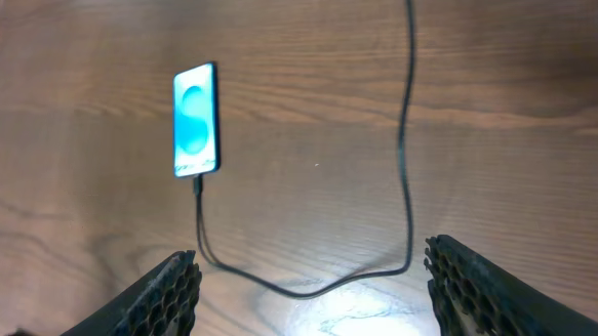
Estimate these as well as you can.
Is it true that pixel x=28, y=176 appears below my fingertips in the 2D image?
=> no
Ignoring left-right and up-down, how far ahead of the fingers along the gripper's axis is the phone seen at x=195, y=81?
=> 40.4cm
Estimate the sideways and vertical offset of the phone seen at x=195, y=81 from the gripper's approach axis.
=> left: 15.4cm, then down: 3.7cm
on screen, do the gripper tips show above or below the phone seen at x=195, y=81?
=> below
